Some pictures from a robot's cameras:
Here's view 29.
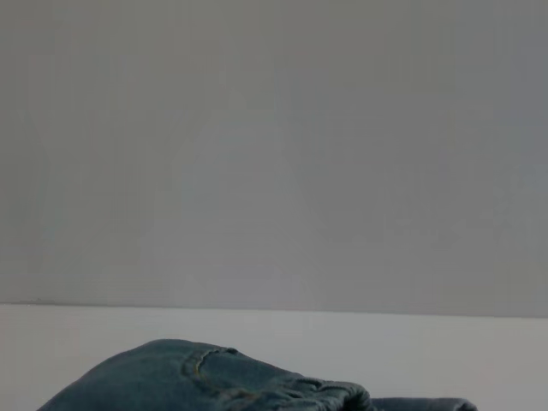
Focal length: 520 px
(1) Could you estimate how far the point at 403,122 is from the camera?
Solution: Around 41.1 cm
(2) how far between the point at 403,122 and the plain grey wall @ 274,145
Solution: Around 11.9 cm
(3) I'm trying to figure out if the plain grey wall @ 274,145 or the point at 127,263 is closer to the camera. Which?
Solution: The plain grey wall @ 274,145
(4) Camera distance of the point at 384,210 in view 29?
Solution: Around 44.5 cm
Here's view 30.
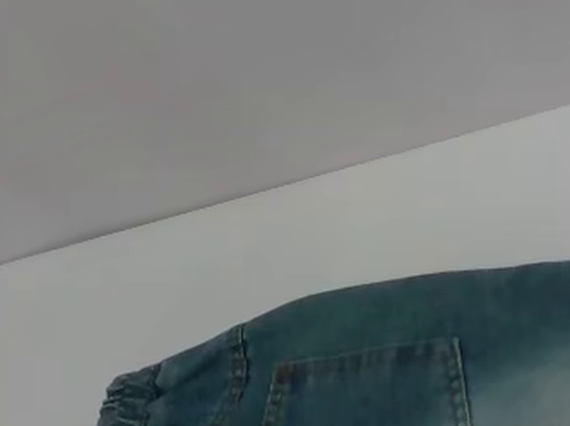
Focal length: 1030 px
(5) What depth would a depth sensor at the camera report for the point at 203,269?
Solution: Around 71.7 cm
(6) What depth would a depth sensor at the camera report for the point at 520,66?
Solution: Around 55.6 cm
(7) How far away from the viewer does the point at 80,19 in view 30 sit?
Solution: Around 62.2 cm
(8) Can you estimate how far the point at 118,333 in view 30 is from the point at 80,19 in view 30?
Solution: Around 22.5 cm
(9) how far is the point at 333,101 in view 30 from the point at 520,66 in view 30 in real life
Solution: Around 11.9 cm
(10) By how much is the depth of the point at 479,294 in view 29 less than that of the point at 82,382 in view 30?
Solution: 28.1 cm
